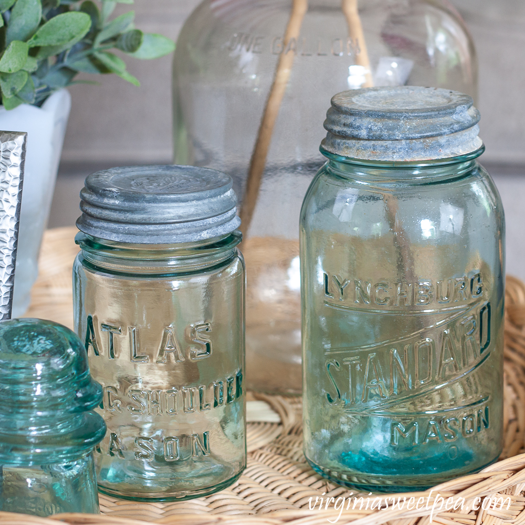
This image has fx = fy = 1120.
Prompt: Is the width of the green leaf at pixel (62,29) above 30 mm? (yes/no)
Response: No

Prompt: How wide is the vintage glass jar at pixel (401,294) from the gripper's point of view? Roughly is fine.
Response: 96 mm

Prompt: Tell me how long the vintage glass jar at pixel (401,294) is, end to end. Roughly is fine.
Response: 195 mm

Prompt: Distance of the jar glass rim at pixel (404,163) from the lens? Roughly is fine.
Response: 516 mm

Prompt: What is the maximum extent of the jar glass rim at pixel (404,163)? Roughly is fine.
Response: 73 mm

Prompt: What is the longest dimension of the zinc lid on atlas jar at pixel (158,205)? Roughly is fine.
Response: 70 mm

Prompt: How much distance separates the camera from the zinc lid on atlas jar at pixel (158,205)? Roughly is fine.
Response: 500 mm

